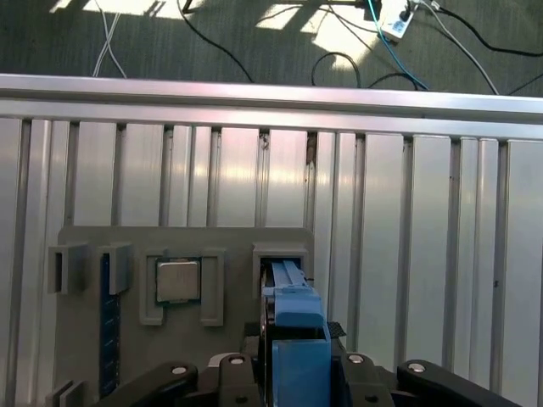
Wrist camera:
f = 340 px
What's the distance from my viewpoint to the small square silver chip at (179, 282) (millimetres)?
259 mm or so.
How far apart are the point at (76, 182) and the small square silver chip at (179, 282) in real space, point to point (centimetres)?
They're about 12.3 cm apart.
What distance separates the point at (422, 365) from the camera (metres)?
Its depth is about 0.110 m.
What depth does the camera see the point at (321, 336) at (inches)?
I'd say 5.0 in.
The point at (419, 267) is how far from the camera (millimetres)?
The point at (419, 267) sits about 278 mm away.
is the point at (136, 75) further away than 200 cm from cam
no
